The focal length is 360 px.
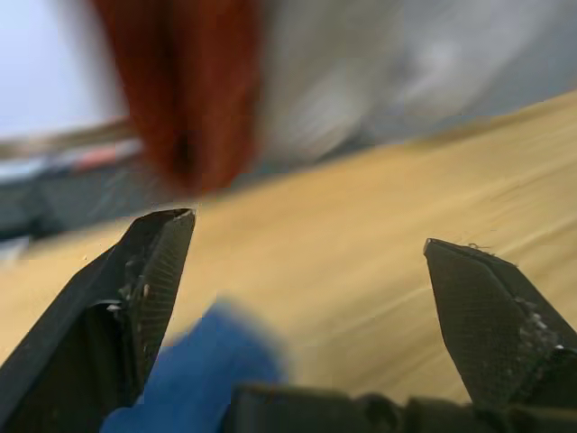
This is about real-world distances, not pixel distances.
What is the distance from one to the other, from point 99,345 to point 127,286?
0.45 inches

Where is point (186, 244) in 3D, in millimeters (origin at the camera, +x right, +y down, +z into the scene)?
(-27, 7, 93)

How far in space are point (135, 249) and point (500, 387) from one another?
7.6 cm

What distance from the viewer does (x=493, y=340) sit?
7.1cm

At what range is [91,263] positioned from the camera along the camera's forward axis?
0.071 m

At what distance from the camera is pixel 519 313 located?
6.5 centimetres

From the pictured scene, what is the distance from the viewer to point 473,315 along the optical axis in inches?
3.07

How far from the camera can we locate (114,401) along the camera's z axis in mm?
67

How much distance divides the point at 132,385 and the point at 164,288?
0.063ft

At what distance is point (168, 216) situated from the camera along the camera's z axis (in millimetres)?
87

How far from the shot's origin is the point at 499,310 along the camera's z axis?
0.229 feet

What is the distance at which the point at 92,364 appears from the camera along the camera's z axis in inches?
2.37

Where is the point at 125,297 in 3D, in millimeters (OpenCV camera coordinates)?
(-28, 14, 60)

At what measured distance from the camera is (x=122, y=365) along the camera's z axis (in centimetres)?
6.5

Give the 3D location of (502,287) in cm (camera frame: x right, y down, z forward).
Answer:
(4.3, 1.4, 7.1)

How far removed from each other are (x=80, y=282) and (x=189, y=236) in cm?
3.6
